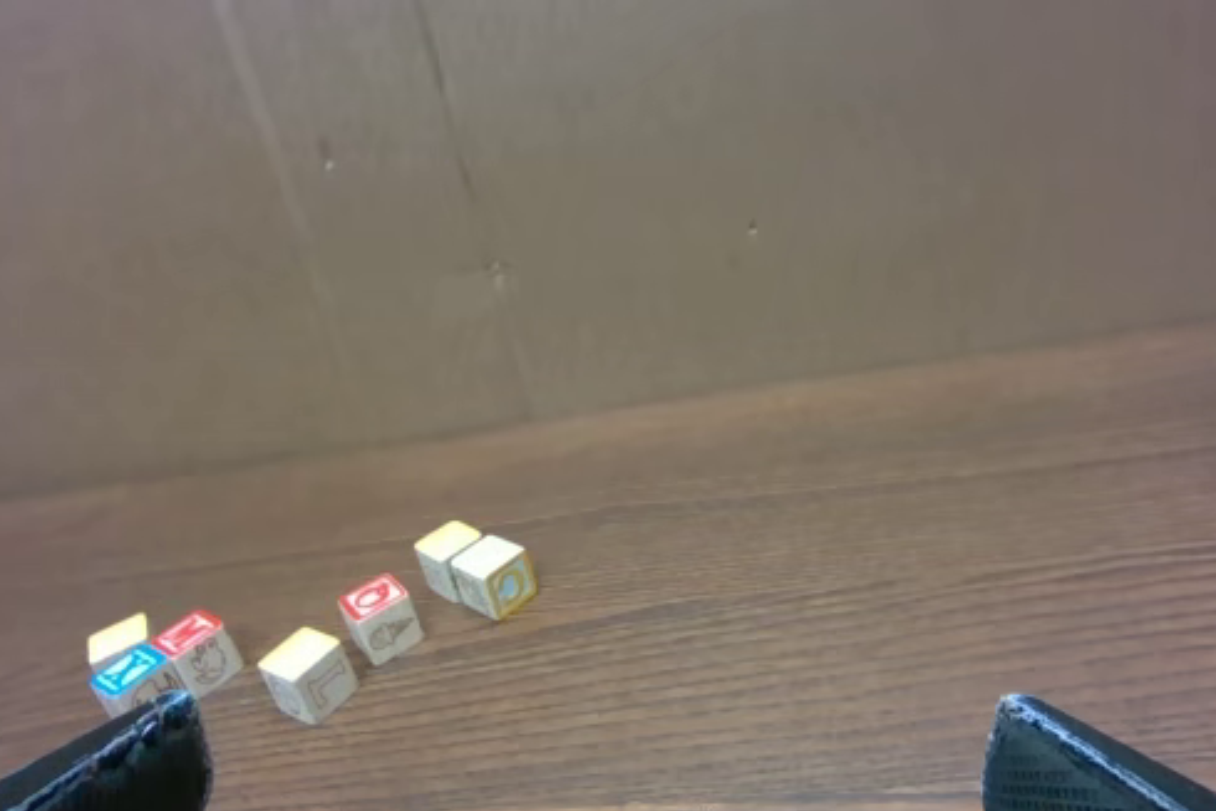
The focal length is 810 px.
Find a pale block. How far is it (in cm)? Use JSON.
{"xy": [308, 673], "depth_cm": 37.7}
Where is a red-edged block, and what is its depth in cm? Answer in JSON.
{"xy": [197, 646], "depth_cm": 41.7}
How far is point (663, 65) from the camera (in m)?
0.531
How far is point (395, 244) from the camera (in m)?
0.609
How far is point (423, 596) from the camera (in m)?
0.465
